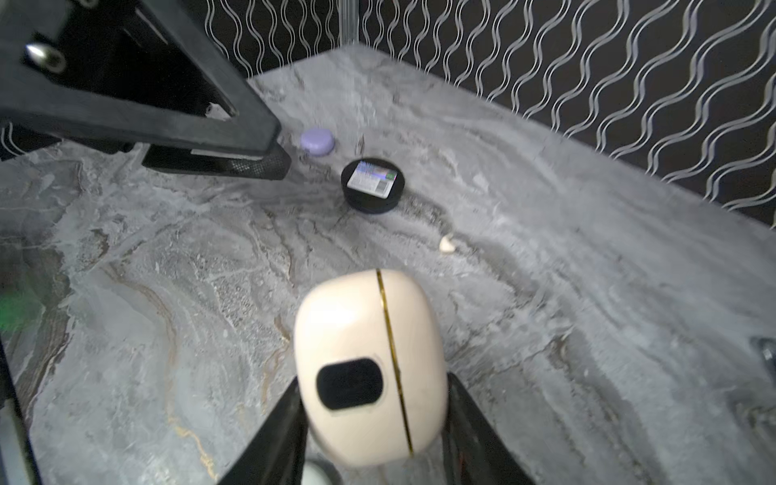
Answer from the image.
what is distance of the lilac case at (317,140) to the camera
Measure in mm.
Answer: about 398 mm
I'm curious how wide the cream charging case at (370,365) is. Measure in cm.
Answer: about 4.2 cm
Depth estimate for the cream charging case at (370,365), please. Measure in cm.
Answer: about 7.4 cm
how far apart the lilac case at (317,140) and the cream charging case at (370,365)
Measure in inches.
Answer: about 14.7 in
